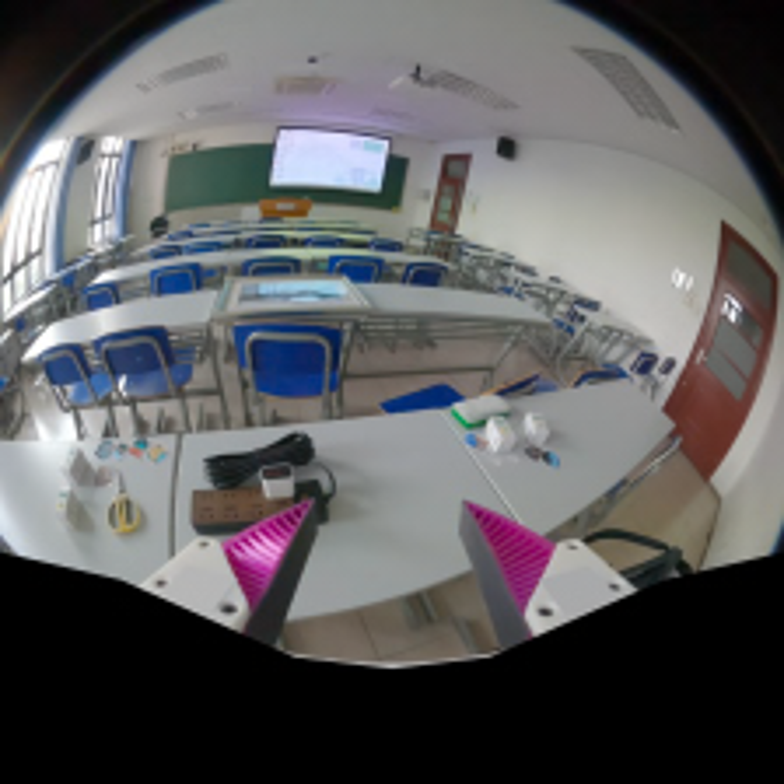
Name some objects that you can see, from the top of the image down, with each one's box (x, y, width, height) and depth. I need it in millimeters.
- green chalkboard: [164, 144, 246, 70], 4172 mm
- brown door: [430, 154, 42, 80], 5254 mm
- wooden podium: [259, 196, 53, 21], 4440 mm
- blue chair: [329, 256, 56, 28], 1908 mm
- blue chair: [242, 256, 59, 20], 1600 mm
- blue chair: [150, 262, 53, 36], 1500 mm
- blue chair: [402, 262, 46, 25], 2166 mm
- blue chair: [234, 322, 109, 105], 1029 mm
- blue chair: [378, 374, 175, 39], 1401 mm
- black coiled cable: [203, 430, 112, 60], 430 mm
- brown power strip: [192, 486, 102, 50], 398 mm

